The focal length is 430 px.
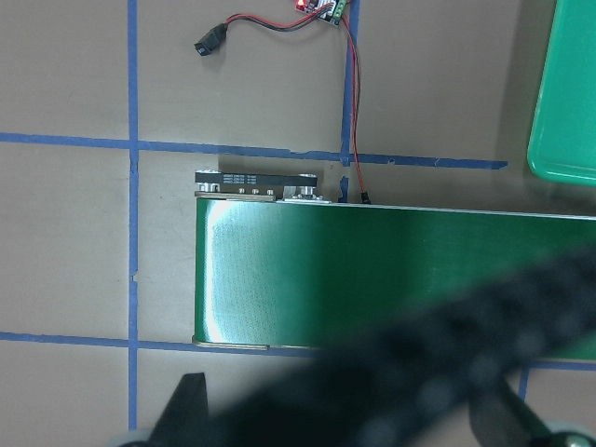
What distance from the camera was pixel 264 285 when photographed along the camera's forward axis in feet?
1.430

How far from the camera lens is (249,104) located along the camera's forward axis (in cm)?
48.0

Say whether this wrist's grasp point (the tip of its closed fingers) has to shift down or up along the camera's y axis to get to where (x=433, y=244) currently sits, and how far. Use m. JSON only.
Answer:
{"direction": "up", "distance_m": 0.038}

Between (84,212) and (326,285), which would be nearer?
(326,285)

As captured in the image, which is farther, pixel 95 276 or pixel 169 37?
pixel 95 276

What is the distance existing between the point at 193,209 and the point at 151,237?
59 millimetres

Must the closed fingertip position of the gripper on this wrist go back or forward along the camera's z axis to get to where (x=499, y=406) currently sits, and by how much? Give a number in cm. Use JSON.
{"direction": "back", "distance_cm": 3.8}

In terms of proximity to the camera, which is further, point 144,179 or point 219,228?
point 144,179

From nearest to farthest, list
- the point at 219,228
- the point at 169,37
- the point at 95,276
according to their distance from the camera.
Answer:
the point at 219,228, the point at 169,37, the point at 95,276

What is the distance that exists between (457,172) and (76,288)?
46.4 centimetres

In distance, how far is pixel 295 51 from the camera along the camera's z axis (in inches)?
18.56

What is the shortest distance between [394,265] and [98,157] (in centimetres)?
34.8

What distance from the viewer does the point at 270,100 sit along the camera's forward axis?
1.573ft

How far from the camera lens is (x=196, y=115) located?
0.482 metres

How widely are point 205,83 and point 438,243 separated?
30.2cm

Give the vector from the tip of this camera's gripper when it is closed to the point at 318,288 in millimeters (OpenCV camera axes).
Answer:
(5, 6, 276)

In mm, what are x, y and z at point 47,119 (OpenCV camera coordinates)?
(-283, -118, 483)

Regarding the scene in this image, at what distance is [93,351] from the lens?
1.718ft

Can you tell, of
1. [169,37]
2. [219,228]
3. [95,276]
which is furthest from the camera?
[95,276]

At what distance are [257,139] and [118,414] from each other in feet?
1.248

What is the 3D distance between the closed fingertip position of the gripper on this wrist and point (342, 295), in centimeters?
27.8

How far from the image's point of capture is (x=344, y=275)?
1.423 feet

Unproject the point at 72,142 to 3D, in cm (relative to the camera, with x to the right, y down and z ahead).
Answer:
(-25.7, -9.4, 48.7)

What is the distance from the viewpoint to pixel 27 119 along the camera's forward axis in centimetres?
48.3

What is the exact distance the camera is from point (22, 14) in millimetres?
465

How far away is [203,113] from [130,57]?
9.8cm

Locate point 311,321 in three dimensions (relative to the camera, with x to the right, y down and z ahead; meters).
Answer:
(0.011, 0.098, 0.440)
